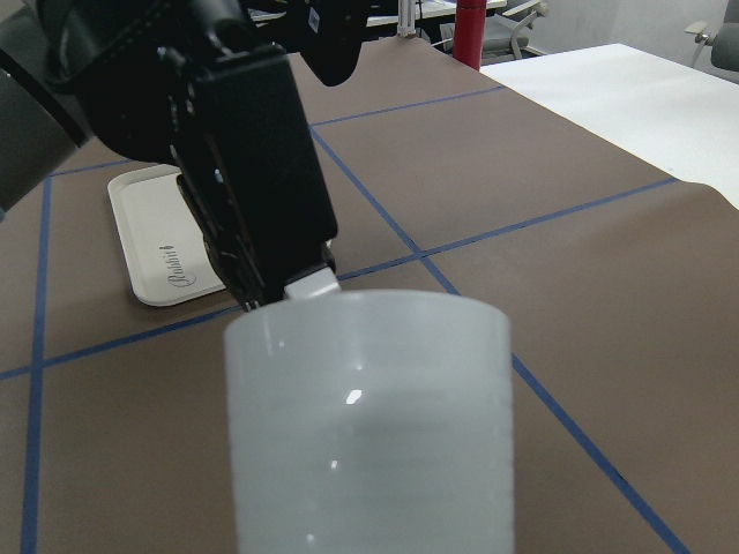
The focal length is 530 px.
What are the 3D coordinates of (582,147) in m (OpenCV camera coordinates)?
(0.322, -0.195, 0.812)

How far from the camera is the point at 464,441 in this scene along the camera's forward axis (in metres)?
0.137

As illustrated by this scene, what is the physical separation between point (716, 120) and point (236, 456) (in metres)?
1.291

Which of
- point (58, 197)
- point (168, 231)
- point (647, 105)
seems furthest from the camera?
point (647, 105)

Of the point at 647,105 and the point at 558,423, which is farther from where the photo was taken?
the point at 647,105

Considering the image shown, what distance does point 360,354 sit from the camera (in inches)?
5.29

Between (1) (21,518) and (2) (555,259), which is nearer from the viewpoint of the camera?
(1) (21,518)

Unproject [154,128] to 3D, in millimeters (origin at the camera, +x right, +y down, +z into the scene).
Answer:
(-89, -60, 219)

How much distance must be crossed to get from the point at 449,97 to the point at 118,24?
2.815 ft

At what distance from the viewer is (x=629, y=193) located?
2.309ft

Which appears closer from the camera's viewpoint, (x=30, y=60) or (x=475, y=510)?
(x=475, y=510)

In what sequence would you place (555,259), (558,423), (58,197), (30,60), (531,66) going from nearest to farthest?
(30,60) → (558,423) → (555,259) → (58,197) → (531,66)

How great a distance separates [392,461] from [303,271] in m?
0.095

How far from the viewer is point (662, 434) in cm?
41.9

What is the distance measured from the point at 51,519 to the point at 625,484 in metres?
0.412

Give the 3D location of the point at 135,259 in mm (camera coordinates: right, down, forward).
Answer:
(-269, -18, 611)

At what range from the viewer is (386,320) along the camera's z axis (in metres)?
0.137

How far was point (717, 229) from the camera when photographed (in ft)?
2.079

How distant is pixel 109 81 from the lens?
0.203 metres

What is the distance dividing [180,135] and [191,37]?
0.036 m

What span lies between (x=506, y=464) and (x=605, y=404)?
344 millimetres

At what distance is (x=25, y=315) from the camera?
1.786 ft

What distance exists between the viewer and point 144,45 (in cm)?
19.5
